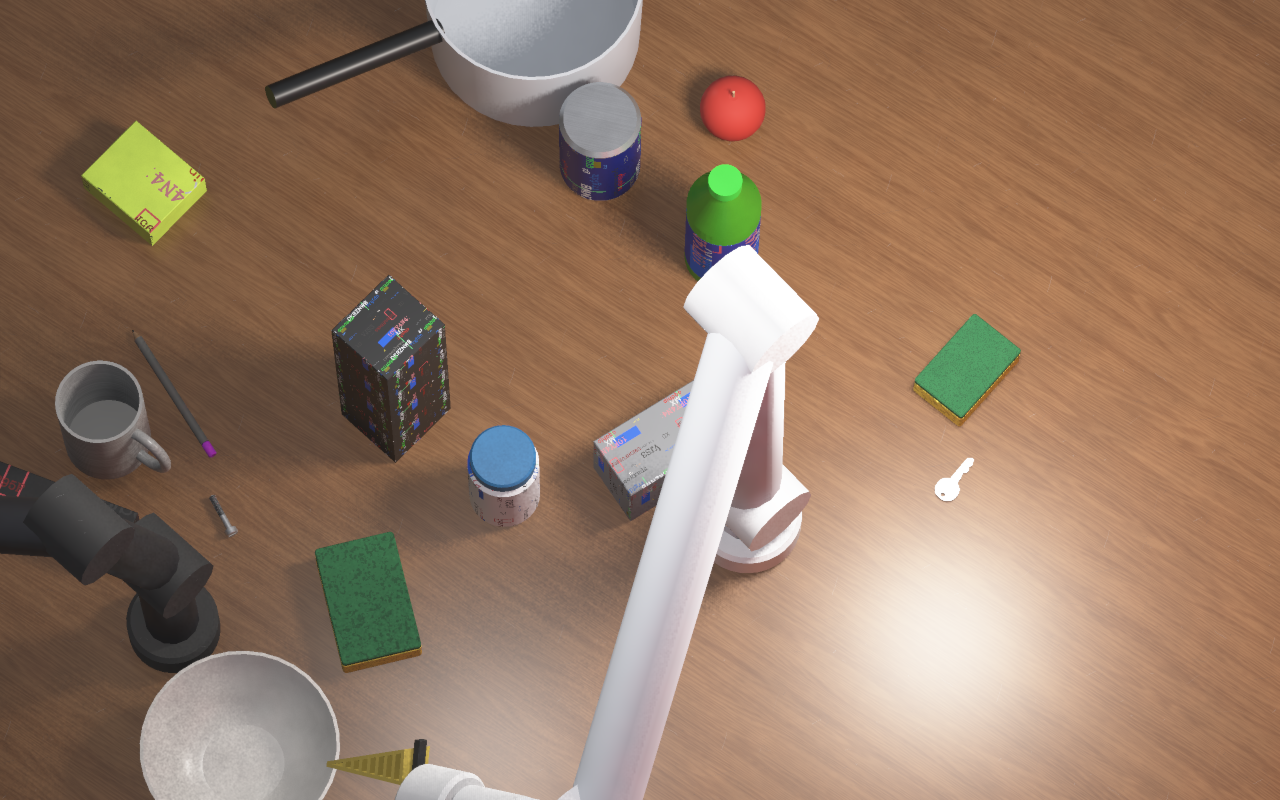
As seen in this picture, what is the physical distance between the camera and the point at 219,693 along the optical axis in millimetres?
4982

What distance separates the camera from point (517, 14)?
5.226 meters

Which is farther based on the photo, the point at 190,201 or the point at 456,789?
the point at 190,201

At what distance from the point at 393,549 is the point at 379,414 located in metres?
0.125

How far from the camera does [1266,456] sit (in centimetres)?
508.7

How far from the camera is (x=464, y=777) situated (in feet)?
15.180

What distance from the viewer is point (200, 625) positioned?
16.366 feet

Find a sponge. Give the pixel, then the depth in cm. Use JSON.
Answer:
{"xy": [368, 602], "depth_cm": 500.4}

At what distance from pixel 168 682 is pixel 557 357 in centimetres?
47.2

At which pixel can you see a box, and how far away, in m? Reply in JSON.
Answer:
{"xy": [392, 368], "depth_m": 4.881}

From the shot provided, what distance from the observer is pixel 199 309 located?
5128mm

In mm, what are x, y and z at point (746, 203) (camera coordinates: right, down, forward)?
(94, -174, 5009)

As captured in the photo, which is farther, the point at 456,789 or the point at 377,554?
the point at 377,554

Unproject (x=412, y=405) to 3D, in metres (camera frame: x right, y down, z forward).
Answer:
(-0.200, 0.005, 4.992)

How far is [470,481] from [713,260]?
0.990 ft

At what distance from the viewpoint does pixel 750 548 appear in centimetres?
496.1

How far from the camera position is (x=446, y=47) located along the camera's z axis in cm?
511.0

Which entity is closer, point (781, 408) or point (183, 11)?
point (781, 408)

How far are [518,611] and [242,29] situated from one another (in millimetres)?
619
